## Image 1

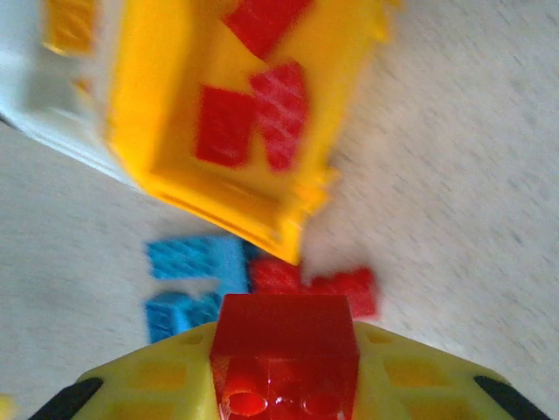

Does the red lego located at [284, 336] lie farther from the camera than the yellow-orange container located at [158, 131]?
no
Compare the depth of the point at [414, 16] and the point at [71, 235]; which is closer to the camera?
the point at [414, 16]
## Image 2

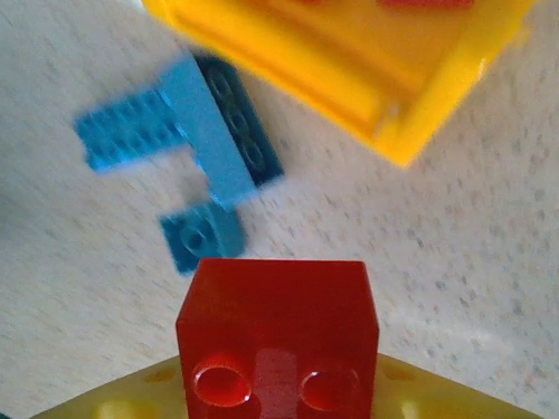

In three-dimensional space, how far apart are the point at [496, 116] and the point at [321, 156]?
71 millimetres
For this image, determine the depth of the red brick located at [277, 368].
67 millimetres
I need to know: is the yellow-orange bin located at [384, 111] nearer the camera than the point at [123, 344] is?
yes
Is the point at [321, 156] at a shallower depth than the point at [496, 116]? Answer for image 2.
no
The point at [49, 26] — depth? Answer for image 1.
215 millimetres
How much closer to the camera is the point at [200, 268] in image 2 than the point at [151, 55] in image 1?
108 millimetres
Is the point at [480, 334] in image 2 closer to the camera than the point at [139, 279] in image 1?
yes
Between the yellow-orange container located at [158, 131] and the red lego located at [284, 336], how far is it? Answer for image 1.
176 millimetres
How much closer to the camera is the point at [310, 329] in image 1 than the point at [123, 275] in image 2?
190 millimetres
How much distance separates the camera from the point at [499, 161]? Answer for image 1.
193 millimetres
